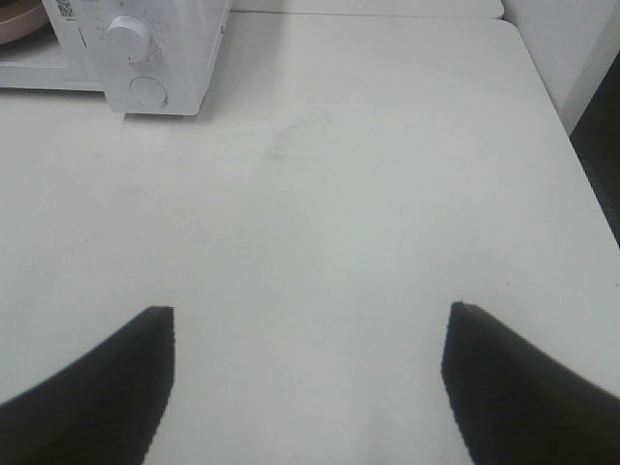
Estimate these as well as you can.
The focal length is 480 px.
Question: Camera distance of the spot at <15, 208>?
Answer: ~0.44 metres

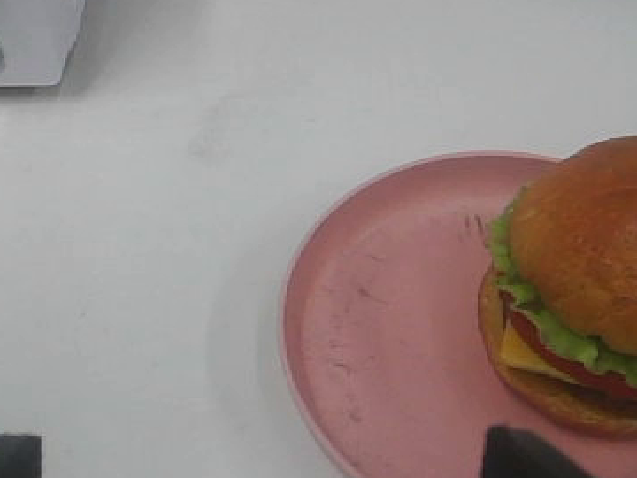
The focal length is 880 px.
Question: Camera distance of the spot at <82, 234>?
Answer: ~0.45 metres

